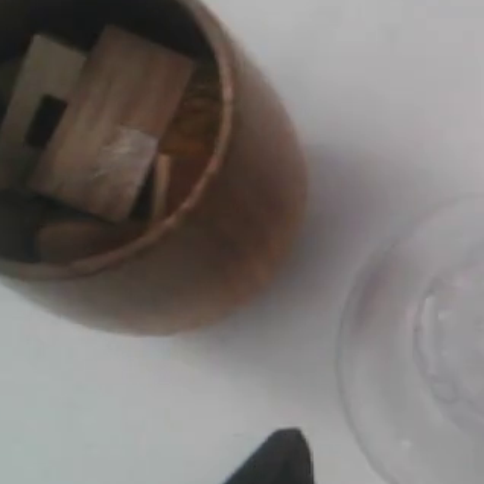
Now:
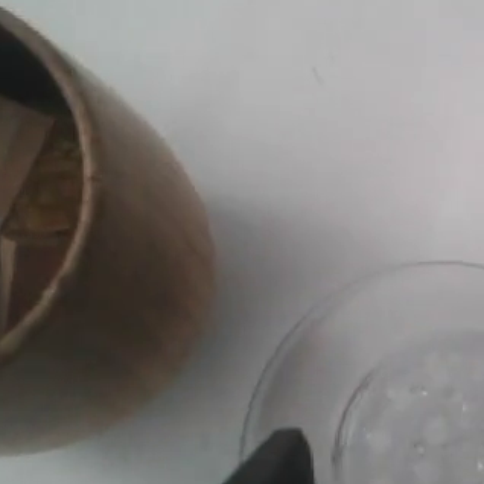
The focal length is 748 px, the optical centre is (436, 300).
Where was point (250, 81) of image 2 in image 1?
[337, 40]
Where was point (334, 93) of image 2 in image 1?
[406, 49]
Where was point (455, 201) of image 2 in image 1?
out of view
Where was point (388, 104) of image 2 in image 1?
[452, 56]
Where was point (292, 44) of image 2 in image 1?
[372, 8]
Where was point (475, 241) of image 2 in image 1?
out of view
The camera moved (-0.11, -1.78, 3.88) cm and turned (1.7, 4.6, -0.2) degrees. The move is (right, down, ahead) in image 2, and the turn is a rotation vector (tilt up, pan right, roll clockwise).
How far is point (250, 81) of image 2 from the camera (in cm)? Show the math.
Match in image 1: (337, 40)
Lens distortion: small
With the camera's turn undone = (337, 40) rotated by (-1.7, -4.6, 0.2) degrees = (277, 61)
Shift in x = 277 - 250 = 27 px
Pixels from centre = 277 - 436 = -159 px
Depth = (focal length * move right - pixels from centre * move ahead) / shift = (748 * (-0.11) - (-159) * 3.88) / 27 = (-82.28 - (-616.92)) / 27 = 534.64 / 27 = 19.8 cm
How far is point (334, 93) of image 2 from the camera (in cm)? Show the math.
Match in image 1: (406, 49)
Lens distortion: small
With the camera's turn undone = (406, 49) rotated by (-1.7, -4.6, 0.2) degrees = (347, 72)
Shift in y = 72 - 93 = -21 px
Pixels from centre = 72 - 300 = -228 px
Depth = (focal length * move down - pixels from centre * move ahead) / shift = (748 * (-1.78) - (-228) * 3.88) / (-21) = (-1331.44 - (-884.64)) / (-21) = -446.8 / (-21) = 21.3 cm
